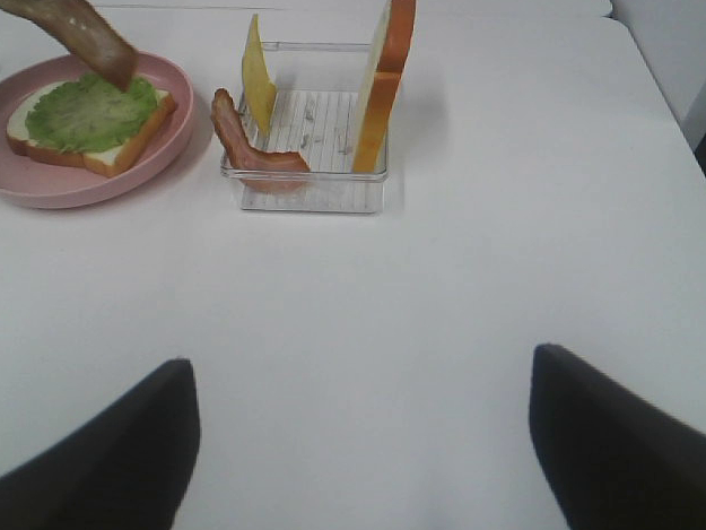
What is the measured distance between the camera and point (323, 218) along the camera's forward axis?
1.529 ft

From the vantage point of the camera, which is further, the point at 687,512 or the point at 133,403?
the point at 133,403

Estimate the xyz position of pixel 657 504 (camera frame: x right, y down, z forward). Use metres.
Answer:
(0.040, 0.032, 0.077)

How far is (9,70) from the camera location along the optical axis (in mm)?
600

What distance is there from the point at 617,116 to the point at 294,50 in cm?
31.8

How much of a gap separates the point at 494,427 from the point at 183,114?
386 mm

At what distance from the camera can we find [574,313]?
0.405 m

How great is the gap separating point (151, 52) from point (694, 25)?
1.783ft

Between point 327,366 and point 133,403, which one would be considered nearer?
point 133,403

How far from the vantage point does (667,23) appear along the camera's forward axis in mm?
561

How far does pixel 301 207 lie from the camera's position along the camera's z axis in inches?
18.44

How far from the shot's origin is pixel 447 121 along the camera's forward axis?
54.0 centimetres

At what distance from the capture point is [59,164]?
19.66 inches

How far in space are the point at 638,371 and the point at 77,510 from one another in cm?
38.0

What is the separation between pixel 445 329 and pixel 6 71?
538 mm

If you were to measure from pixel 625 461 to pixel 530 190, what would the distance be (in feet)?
1.383

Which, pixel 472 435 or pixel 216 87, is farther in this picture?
pixel 216 87

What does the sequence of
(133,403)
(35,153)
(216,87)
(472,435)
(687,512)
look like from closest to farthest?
(687,512), (133,403), (472,435), (35,153), (216,87)

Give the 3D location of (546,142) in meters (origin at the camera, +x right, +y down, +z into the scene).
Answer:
(0.178, -0.113, 0.519)

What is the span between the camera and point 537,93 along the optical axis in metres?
0.565

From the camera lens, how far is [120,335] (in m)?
0.400

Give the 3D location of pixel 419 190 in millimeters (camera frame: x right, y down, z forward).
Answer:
(58, -64, 485)

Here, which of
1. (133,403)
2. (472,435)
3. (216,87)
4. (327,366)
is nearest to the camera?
(133,403)
